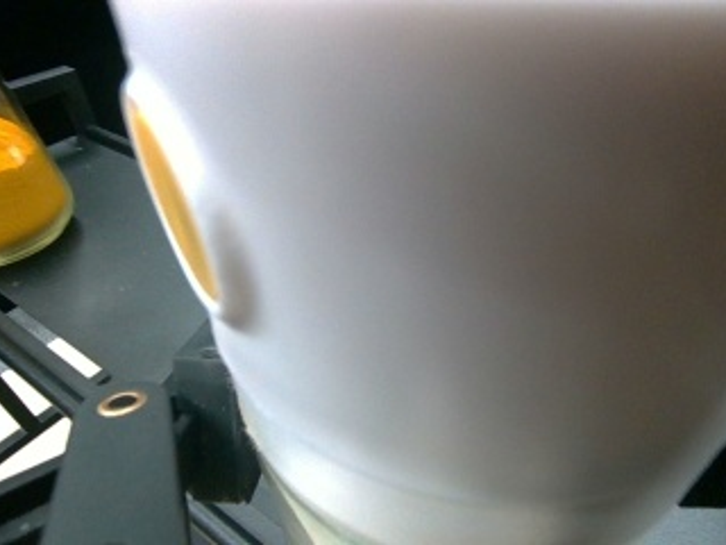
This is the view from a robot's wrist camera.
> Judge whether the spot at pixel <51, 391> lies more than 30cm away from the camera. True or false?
false
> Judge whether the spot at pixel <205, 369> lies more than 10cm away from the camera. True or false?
false
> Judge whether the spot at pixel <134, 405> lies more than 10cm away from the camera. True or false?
false
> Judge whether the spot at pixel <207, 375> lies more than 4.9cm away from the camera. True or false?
true
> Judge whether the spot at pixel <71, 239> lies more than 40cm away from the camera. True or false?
false
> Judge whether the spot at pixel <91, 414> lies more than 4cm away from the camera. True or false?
true
